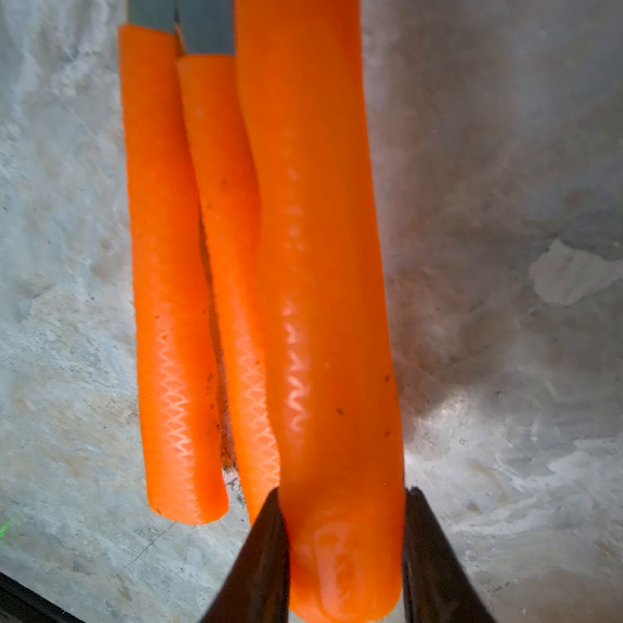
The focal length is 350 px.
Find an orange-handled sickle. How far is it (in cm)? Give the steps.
Position in the image: (175, 353)
Opposite edges: (149, 28), (189, 524)
Apparent size = sqrt((189 - 149)^2 + (524 - 28)^2) = 498 px
Physical size ≈ 13.9 cm
Distance = focal length * physical size / apparent size = 350 * 13.9 / 498 = 9.8 cm
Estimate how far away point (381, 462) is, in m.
0.070
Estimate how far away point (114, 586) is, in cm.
24.1
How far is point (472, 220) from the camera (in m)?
0.081
